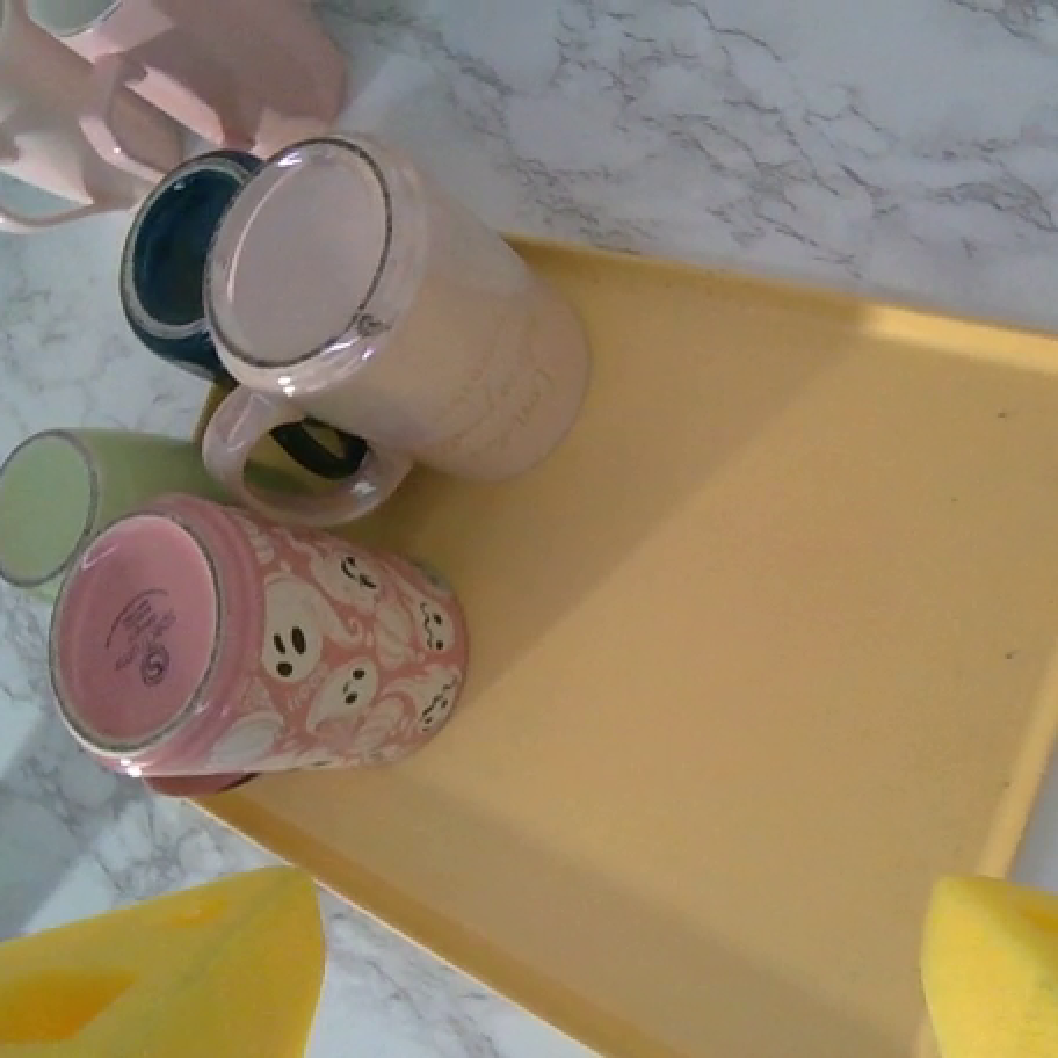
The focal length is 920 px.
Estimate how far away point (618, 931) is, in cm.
31.7
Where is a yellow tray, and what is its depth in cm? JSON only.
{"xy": [803, 650], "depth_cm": 30.8}
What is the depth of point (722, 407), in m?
0.333
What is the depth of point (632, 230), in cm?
36.4
